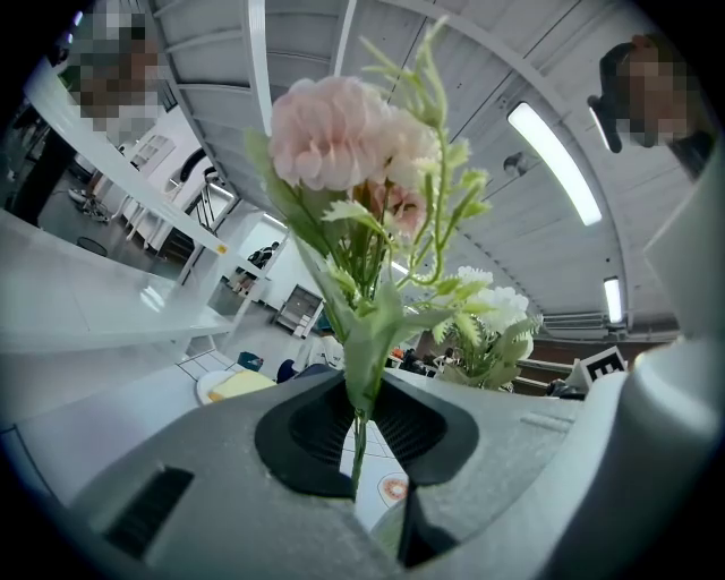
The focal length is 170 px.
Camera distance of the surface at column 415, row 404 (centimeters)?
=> 6.4 cm or so.
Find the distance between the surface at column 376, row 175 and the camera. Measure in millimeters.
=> That's 85 mm.
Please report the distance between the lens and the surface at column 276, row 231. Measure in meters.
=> 3.996 m from the camera.
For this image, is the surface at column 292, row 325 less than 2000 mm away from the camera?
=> nope
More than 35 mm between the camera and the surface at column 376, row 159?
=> yep
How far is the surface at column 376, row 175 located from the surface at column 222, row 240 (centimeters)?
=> roughly 157.5 cm
